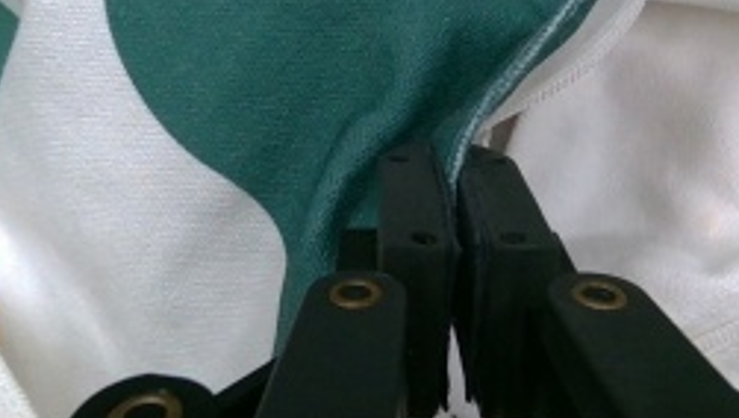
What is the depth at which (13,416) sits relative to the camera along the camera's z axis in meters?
0.131

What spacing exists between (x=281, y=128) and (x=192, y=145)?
1.8 cm

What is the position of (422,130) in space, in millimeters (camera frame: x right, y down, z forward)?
(10, -14, 116)

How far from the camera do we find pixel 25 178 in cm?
15.2

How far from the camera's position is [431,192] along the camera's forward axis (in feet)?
0.306

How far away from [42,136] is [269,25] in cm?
6.0

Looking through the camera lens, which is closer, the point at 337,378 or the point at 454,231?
the point at 337,378

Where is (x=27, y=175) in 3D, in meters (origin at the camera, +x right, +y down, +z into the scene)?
(-0.078, -0.008, 0.150)

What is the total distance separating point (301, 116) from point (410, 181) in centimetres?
3.0

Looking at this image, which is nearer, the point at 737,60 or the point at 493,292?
the point at 493,292

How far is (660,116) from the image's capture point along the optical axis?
0.177m

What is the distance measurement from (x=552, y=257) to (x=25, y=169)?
12.5 centimetres

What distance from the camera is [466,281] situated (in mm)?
85

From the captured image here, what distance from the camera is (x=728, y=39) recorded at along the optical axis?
17.4 cm

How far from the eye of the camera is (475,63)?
11.4 centimetres

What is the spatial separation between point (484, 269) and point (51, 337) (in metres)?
0.125

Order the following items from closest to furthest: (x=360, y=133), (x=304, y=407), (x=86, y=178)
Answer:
1. (x=304, y=407)
2. (x=360, y=133)
3. (x=86, y=178)

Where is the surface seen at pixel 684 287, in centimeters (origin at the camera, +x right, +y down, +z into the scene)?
(8.3, 2.1, 16.4)

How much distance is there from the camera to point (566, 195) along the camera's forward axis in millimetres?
181

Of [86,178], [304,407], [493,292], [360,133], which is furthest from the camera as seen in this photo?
[86,178]

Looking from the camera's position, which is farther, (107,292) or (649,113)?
(649,113)

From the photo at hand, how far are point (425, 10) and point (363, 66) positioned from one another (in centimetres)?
1.4

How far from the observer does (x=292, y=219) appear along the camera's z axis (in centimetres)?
12.5
